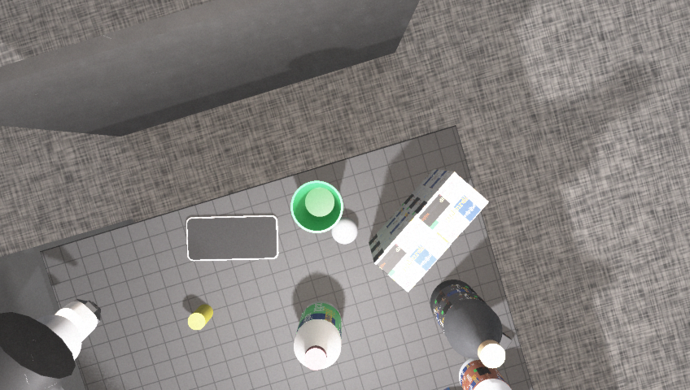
<question>Is it the case that the bottle at <318, 335> lies farther from the camera than the phone at <232, 237>? True or false?</question>
<answer>False.</answer>
<question>distance camera the cup at <316, 206>
Roughly is fine.</question>
<answer>Approx. 43 in.</answer>
<question>How far is the spot at pixel <352, 227> from where the picture was taken? Roughly is fine.</question>
<answer>Approx. 42 in.</answer>
<question>Is it the case that the box at <425, 227> is closer to the camera than the spot at pixel <288, 373>? True or false?</question>
<answer>True.</answer>
